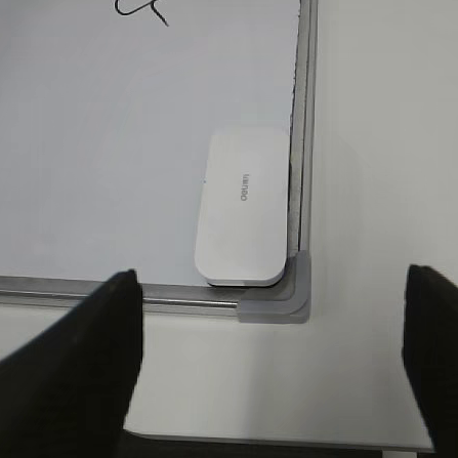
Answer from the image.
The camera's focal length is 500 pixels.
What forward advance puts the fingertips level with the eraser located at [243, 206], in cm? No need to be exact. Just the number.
23

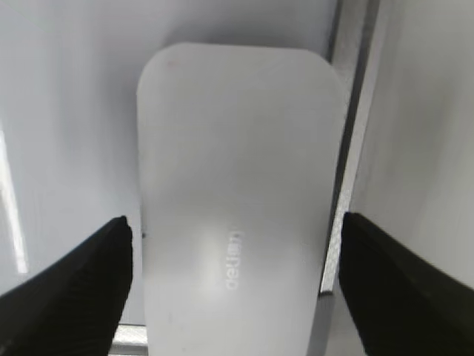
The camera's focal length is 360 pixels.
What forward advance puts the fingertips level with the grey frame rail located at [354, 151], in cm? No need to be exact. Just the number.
4

